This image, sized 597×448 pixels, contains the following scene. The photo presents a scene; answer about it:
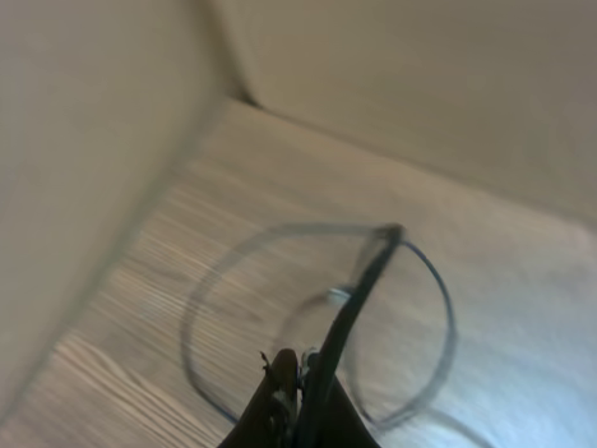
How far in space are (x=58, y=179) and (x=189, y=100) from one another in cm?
20.5

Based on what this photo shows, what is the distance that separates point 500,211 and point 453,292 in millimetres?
115

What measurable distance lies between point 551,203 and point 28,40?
1.740 feet

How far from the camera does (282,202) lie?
53.6 cm

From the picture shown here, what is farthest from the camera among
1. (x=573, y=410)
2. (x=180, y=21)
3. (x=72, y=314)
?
(x=72, y=314)

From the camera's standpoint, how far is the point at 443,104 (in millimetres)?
404

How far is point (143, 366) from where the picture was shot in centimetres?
47.9

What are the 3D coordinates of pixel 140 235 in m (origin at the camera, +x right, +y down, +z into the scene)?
(-0.209, 0.015, 0.554)

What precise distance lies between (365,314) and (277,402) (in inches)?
15.89

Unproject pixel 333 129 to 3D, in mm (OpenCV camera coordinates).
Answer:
(47, -125, 550)

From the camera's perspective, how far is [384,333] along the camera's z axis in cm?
44.7

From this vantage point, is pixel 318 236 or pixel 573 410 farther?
pixel 318 236

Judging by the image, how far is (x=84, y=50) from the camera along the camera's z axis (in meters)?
0.40

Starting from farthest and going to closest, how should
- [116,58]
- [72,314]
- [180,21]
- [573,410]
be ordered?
1. [72,314]
2. [180,21]
3. [116,58]
4. [573,410]

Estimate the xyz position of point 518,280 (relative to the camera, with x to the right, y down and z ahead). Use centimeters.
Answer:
(23.9, 6.1, 44.4)

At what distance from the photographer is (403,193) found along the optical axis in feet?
1.68

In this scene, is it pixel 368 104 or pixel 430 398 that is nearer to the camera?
pixel 430 398

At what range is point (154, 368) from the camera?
476mm

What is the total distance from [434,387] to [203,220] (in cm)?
33.8

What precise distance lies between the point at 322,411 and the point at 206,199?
511 mm

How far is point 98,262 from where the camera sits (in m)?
0.54

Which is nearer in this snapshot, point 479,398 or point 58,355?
point 479,398

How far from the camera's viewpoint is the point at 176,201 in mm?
565
